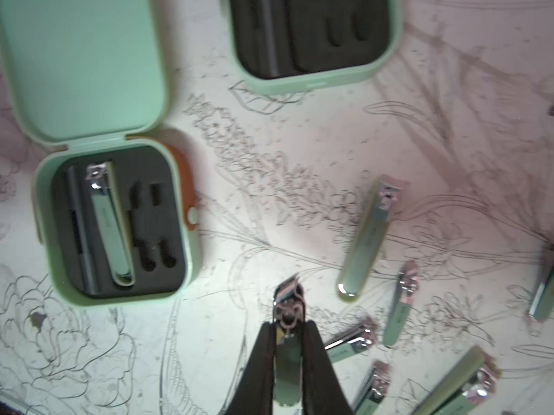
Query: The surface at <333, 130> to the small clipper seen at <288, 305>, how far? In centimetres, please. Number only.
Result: 12.0
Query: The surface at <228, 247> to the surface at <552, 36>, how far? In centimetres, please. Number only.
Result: 26.3
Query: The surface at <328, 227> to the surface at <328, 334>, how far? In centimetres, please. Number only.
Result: 7.7
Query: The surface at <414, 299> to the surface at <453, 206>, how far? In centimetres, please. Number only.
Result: 6.9
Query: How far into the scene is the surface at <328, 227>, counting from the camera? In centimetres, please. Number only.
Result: 17.1
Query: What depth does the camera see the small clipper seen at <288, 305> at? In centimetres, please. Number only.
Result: 8.9
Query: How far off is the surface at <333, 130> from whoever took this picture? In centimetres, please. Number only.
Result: 16.4
